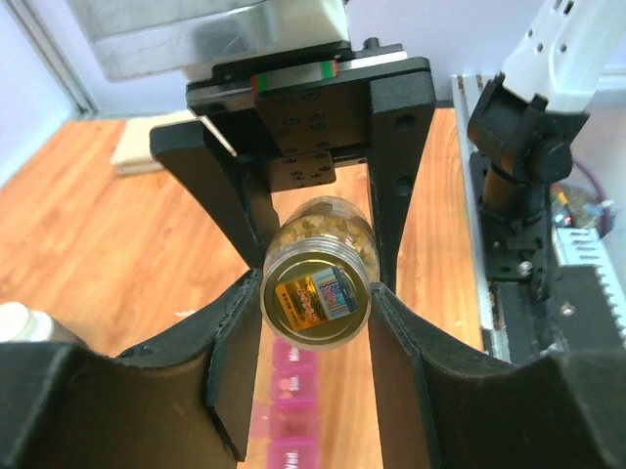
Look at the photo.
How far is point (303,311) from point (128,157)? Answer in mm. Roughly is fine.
528
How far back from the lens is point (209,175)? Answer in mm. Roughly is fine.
144
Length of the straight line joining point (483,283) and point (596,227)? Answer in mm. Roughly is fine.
148
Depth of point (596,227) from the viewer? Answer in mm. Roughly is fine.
408
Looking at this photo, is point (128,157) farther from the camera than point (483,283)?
yep
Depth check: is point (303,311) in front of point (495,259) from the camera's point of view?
yep
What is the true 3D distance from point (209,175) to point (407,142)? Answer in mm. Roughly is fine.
74
